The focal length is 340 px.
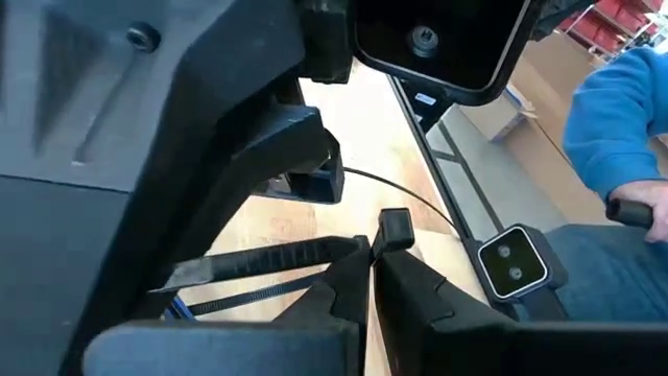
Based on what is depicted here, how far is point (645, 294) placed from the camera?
17.18 inches

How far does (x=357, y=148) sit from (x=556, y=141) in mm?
2466

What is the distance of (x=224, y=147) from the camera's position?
79 mm

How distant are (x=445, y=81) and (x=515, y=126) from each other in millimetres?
2766

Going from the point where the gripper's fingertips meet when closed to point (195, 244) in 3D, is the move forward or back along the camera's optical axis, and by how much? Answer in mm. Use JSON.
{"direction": "back", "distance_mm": 26}

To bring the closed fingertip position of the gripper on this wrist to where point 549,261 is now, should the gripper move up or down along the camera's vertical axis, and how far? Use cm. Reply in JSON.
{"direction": "down", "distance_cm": 3.0}

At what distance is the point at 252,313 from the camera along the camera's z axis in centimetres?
17.2

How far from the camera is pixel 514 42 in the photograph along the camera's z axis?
0.266 feet

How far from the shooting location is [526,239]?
0.241 metres

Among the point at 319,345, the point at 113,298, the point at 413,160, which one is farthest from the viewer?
the point at 413,160

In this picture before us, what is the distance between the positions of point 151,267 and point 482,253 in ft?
0.824

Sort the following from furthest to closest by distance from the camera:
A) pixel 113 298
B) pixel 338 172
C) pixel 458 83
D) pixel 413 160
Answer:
1. pixel 413 160
2. pixel 338 172
3. pixel 458 83
4. pixel 113 298

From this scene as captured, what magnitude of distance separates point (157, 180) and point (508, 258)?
25.1 cm

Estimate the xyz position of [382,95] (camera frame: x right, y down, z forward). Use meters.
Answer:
(0.055, -0.114, 0.406)

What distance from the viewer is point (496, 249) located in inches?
10.12

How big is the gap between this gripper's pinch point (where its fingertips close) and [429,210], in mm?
205

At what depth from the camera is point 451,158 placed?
2.100 metres

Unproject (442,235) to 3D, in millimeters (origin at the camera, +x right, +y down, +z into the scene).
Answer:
(90, 38, 287)

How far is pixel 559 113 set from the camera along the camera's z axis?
226.1cm

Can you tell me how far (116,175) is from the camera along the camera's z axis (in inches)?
2.15

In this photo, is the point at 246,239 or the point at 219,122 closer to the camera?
the point at 219,122

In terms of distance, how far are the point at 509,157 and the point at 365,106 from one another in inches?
98.52

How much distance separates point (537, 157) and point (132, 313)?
2.706 m

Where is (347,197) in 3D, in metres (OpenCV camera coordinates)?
(0.008, 0.005, 0.261)

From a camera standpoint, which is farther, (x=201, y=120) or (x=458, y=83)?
(x=458, y=83)

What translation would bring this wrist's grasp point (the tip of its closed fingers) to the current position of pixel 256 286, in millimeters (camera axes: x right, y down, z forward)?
(-53, 32, 72)

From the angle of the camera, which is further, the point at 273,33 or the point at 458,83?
the point at 458,83
